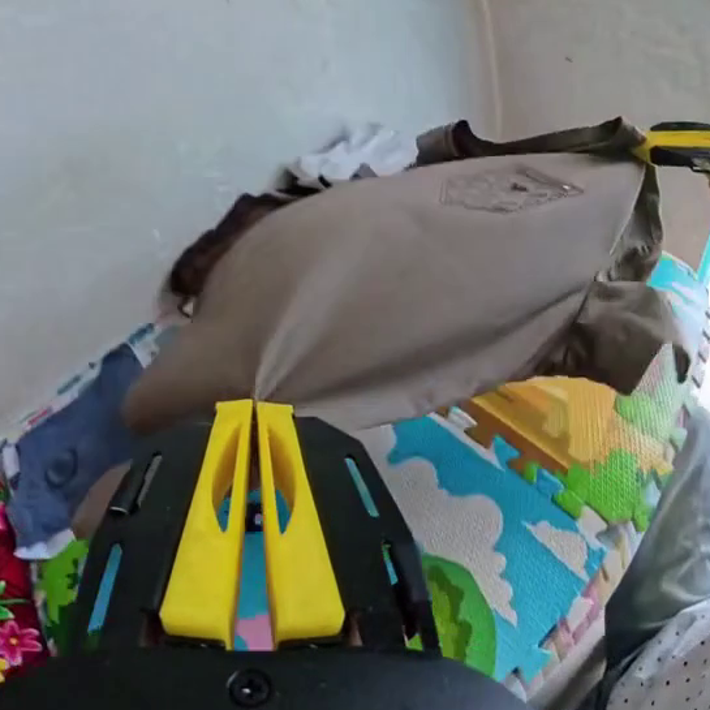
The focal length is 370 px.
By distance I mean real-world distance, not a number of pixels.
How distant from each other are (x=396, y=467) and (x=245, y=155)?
88.4 centimetres

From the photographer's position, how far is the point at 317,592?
0.201 feet

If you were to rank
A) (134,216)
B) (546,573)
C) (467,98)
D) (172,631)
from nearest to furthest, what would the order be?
(172,631) → (546,573) → (134,216) → (467,98)

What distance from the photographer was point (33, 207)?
56.9 centimetres

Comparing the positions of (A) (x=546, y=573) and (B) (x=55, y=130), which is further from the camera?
(B) (x=55, y=130)

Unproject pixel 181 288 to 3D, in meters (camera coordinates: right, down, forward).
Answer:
(-0.441, -0.183, 0.877)

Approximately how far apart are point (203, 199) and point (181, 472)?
3.237 feet

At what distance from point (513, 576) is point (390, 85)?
1442mm

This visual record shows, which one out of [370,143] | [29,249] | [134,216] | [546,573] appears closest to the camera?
[546,573]

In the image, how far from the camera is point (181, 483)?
0.077m

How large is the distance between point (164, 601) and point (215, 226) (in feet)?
3.395

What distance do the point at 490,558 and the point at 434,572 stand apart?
7.9cm

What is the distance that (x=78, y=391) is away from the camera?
0.713m

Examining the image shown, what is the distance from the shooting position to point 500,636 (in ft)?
1.208

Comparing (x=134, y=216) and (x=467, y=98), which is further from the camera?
(x=467, y=98)

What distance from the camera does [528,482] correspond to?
0.503 meters

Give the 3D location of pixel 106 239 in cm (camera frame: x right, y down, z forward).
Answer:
(-58.2, -30.3, 73.3)

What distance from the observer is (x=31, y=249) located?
0.600 m

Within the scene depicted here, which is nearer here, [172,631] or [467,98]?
[172,631]

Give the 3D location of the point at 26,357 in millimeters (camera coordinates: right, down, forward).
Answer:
(-807, -18, 671)

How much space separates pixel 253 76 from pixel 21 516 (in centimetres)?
118.7

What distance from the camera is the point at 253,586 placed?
1.392ft

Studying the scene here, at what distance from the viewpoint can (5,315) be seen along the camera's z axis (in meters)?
0.598
